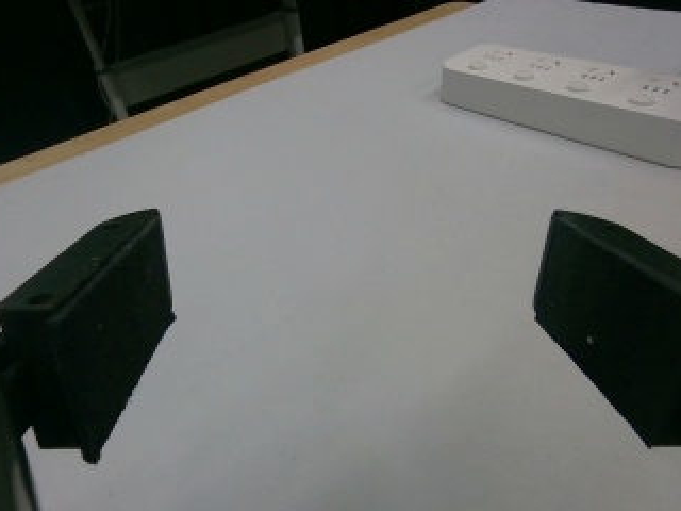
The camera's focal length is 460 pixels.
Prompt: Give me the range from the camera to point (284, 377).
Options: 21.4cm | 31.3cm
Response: 21.4cm

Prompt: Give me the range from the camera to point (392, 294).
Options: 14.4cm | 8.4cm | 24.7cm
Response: 24.7cm

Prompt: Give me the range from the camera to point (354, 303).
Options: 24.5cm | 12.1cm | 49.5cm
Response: 24.5cm

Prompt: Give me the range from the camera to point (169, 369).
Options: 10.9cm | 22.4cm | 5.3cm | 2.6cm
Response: 22.4cm

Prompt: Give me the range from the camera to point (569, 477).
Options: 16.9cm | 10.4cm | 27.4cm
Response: 16.9cm

